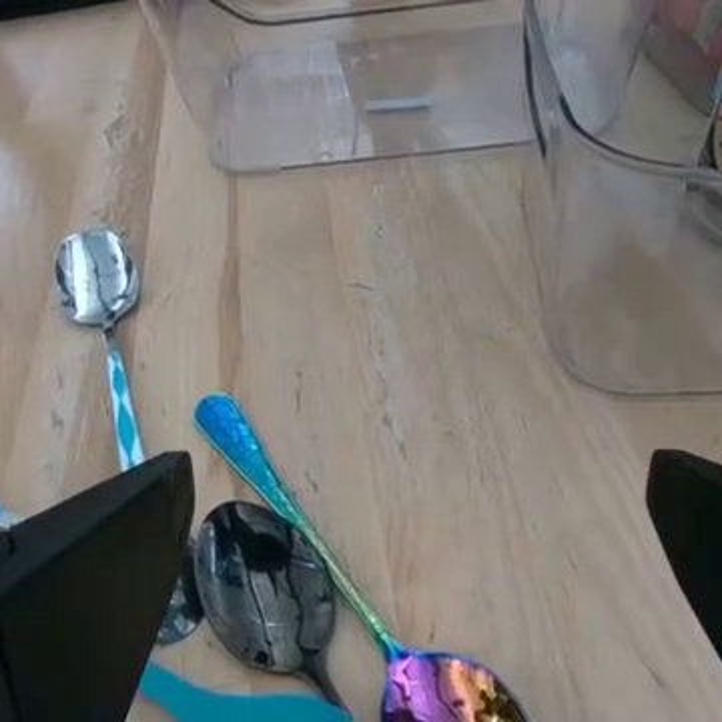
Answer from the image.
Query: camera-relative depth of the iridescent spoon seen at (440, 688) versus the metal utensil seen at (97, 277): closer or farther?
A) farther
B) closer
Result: B
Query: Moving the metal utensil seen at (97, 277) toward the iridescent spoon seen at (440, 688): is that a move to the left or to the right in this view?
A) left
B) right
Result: B
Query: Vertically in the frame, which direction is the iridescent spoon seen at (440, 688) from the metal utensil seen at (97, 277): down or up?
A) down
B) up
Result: A
